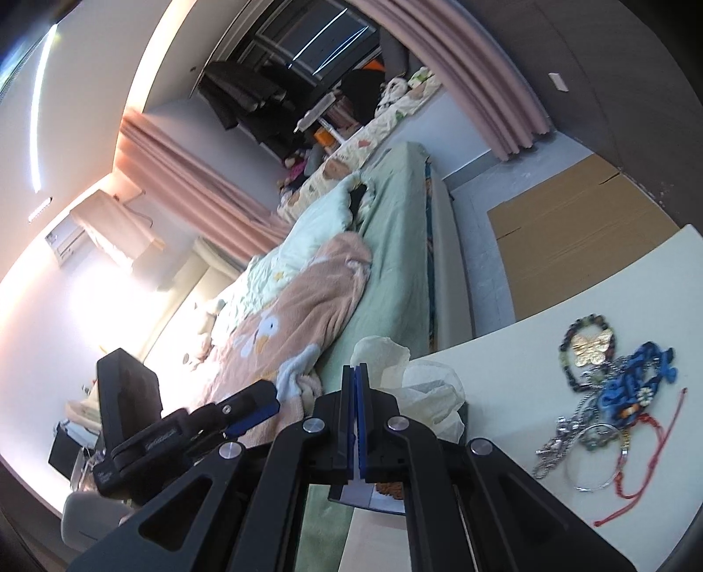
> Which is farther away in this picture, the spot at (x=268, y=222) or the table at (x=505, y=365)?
the spot at (x=268, y=222)
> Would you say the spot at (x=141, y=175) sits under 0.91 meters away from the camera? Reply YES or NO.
NO
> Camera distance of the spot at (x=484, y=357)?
approximately 0.26 meters
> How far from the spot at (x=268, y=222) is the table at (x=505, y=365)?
approximately 2.08 meters
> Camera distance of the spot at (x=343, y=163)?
approximately 1.62 meters
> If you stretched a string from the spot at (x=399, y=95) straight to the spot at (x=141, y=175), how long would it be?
approximately 2.29 meters
